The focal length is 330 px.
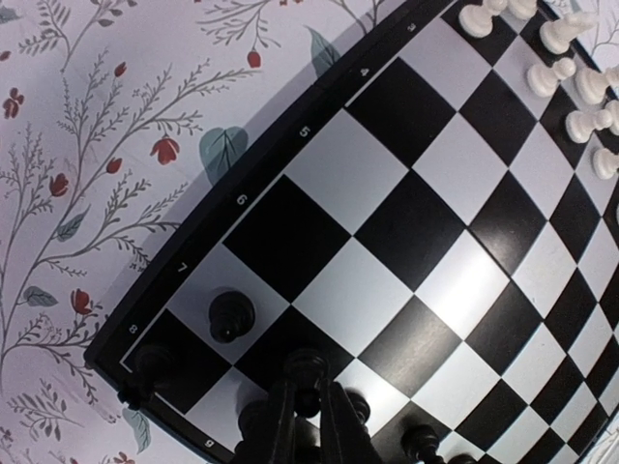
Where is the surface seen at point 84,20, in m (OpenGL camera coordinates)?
(-0.111, 0.104, -0.117)

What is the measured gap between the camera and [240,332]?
0.334 ft

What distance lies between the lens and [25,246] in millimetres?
117

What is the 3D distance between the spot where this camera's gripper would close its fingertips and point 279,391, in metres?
0.02

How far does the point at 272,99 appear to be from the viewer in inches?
4.93

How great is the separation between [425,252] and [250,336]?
0.226ft

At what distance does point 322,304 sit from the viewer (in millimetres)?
112

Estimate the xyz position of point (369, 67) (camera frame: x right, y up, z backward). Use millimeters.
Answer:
(23, 60, -112)

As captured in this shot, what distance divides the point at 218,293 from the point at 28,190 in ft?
0.36

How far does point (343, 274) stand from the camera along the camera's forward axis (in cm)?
11.2

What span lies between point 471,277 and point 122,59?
175mm

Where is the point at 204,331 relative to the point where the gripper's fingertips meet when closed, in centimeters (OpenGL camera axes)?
(-3.6, 1.5, -1.5)

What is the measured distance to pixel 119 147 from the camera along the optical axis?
121mm

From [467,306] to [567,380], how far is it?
89mm

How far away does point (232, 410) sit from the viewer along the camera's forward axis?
11.0 cm

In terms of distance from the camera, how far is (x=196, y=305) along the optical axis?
4.27 inches

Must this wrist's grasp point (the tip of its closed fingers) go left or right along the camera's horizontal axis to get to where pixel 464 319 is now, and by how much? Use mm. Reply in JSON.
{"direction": "right", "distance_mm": 61}

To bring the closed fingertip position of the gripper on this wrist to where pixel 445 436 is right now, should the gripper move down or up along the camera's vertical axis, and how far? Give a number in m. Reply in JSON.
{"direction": "down", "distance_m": 0.041}

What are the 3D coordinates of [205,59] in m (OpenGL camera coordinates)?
(-0.043, 0.071, -0.123)

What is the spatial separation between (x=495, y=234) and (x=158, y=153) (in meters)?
0.14

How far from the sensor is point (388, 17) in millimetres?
113

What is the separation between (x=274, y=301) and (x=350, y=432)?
0.06m
